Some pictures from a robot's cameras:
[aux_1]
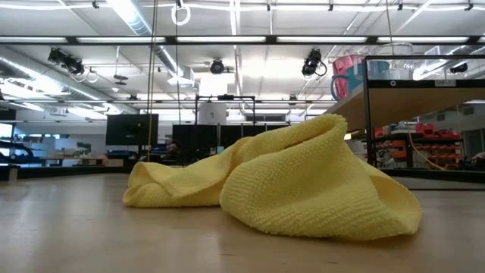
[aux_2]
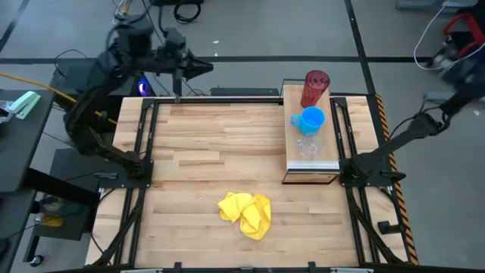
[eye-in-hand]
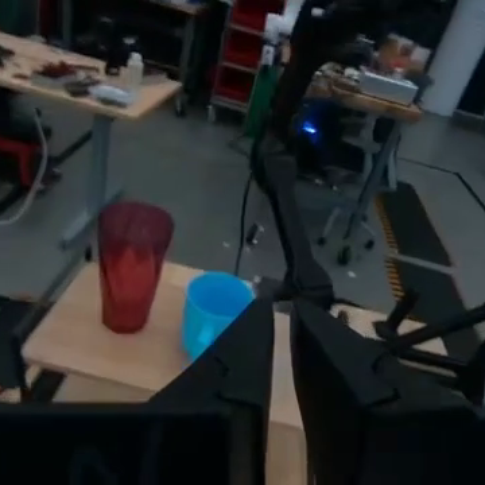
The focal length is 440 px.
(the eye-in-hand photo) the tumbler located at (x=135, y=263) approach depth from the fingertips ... 0.38 m.
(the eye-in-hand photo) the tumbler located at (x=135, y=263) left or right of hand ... Left.
